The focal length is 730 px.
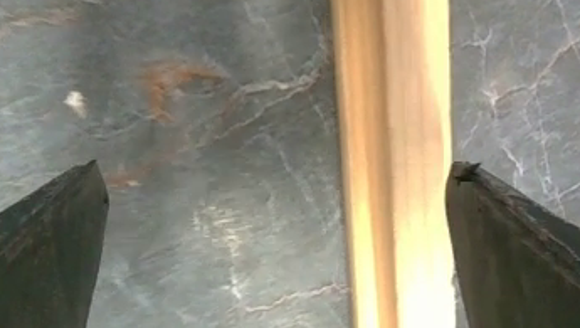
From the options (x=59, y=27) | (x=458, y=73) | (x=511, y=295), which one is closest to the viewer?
(x=511, y=295)

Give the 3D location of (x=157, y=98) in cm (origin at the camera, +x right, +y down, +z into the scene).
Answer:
(-3.0, -1.5, 16.3)

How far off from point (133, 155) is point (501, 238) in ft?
0.28

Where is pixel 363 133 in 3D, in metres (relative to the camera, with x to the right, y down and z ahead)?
(0.018, -0.007, 0.174)

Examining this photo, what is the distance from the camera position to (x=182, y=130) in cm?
16.7

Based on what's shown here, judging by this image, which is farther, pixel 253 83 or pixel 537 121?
pixel 537 121

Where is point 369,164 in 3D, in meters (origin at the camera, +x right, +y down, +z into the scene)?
(0.019, 0.000, 0.176)

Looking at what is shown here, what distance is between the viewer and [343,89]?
0.17m

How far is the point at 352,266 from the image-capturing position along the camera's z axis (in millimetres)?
190

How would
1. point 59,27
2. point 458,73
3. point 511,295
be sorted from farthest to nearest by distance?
point 458,73 > point 59,27 > point 511,295

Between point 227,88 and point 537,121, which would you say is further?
point 537,121

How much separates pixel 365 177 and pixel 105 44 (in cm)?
6.9

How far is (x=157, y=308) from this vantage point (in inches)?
7.14

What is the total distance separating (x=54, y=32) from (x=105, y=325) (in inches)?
2.85

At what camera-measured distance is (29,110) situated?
157 millimetres

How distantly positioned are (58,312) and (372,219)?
3.35 inches

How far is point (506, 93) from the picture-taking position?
184 millimetres

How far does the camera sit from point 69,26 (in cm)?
15.3

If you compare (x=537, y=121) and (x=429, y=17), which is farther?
(x=537, y=121)

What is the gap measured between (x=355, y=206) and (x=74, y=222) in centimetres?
7.6

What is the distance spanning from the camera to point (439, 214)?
178mm

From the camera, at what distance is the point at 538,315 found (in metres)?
0.10

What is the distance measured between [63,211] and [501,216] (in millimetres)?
71
